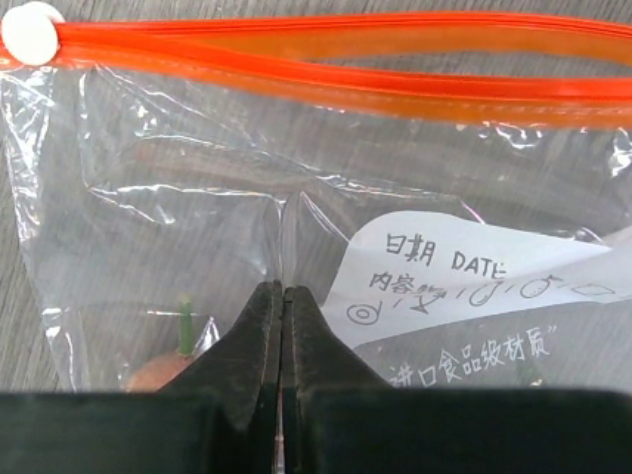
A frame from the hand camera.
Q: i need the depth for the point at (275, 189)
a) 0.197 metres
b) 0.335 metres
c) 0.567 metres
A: a
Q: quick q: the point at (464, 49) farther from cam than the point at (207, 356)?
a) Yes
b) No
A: a
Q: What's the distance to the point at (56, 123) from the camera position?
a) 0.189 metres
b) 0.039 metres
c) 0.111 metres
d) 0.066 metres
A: a
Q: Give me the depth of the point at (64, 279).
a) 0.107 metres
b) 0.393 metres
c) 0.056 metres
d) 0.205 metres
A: d
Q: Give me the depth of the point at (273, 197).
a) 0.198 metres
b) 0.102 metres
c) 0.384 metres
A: a
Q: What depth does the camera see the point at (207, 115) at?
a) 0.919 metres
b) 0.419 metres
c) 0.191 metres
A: c
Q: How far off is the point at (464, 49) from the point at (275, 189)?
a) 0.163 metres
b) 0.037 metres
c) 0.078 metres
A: c
